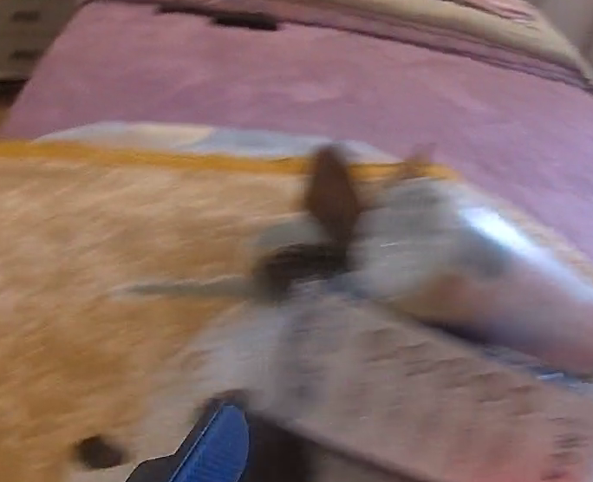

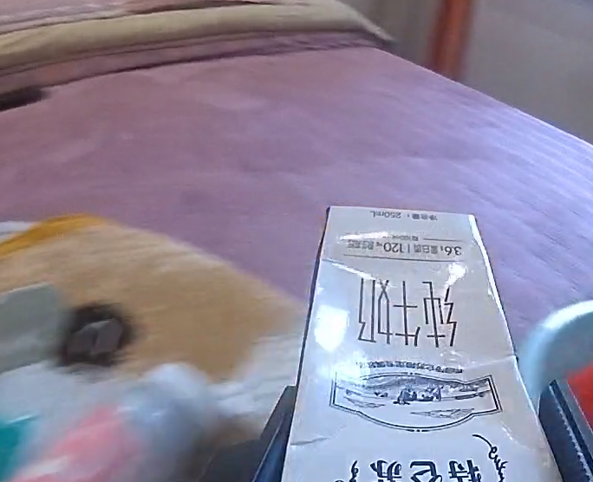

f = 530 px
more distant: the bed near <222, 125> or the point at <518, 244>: The bed near <222, 125>
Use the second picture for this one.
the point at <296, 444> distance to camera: 4 in
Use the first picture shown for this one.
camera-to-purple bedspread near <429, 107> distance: 43 in
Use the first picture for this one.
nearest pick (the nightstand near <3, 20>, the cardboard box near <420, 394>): The cardboard box
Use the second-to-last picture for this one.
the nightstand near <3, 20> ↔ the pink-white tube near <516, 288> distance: 81 in
